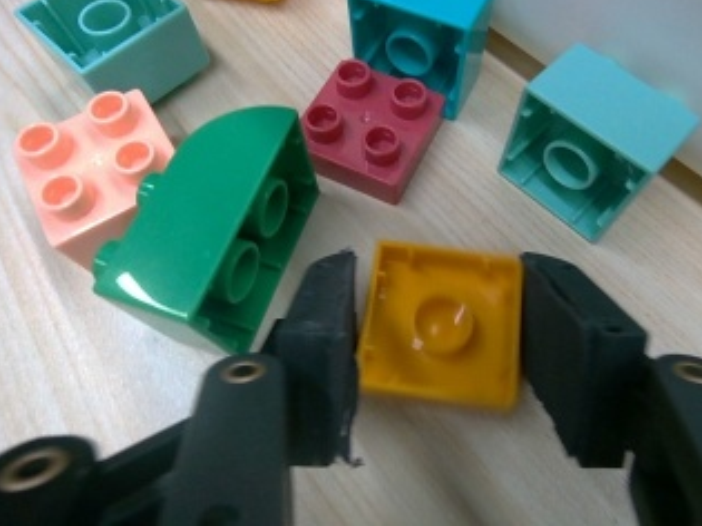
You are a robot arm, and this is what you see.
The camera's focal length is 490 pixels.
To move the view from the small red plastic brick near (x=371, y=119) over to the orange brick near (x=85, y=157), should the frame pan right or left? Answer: Left.
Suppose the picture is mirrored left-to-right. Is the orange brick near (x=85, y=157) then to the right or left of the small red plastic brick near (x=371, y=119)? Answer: Right.
